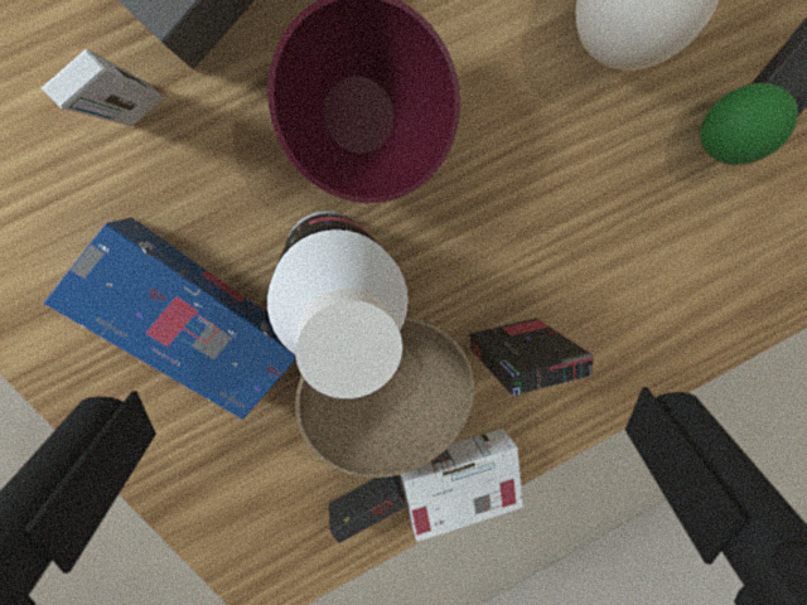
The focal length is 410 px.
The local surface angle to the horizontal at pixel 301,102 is 55 deg.
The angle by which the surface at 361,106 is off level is 0 deg.
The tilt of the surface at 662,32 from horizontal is 48 deg.
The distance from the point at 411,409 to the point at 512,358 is 83 mm.
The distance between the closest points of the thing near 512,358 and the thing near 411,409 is 14 mm.
